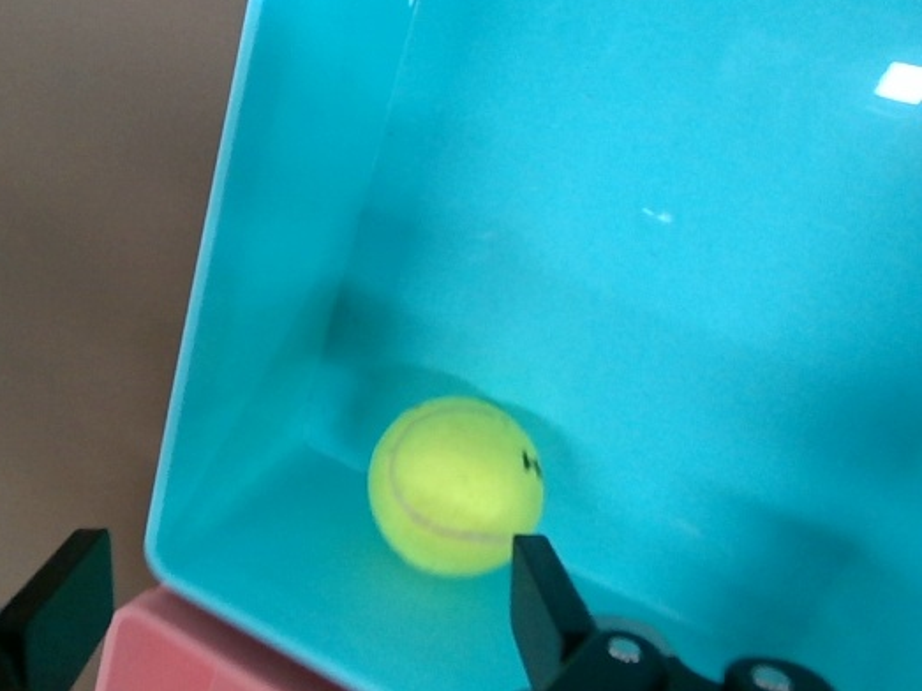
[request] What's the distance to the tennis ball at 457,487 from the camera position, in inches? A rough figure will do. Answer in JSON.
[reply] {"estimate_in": 9}
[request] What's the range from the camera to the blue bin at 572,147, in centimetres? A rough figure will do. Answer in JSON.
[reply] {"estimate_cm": 24}
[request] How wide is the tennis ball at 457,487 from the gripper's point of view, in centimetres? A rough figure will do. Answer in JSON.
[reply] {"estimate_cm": 6}
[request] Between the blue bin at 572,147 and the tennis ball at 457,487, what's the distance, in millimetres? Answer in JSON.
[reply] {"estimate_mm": 124}
